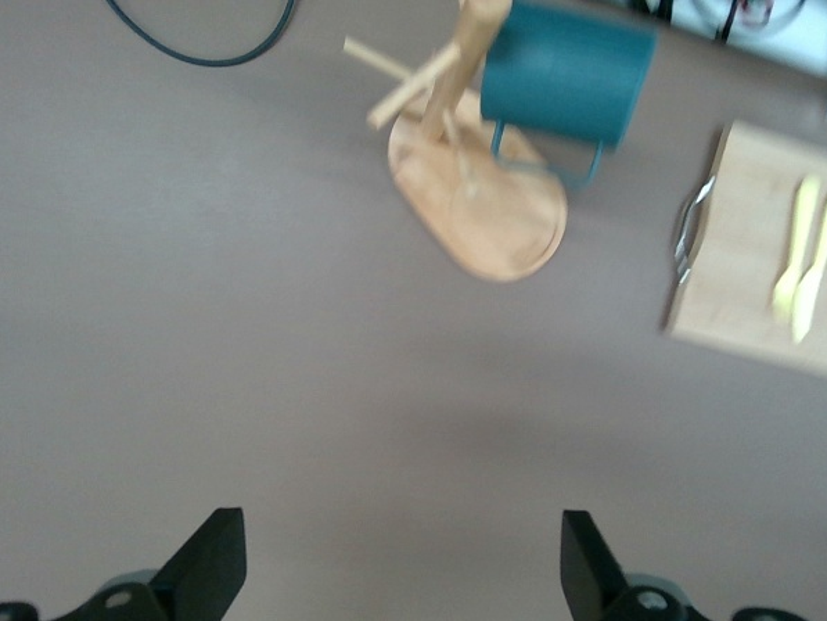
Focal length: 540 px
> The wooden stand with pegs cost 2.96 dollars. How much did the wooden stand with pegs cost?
2.96 dollars
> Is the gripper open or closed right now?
The gripper is open, with its two black fingers spread wide apart.
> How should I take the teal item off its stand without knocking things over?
Steady the stand and lift it off gently
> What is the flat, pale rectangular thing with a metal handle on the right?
A wooden board or tray
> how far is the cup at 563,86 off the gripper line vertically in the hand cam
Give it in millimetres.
203 mm up.
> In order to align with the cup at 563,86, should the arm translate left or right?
Right.
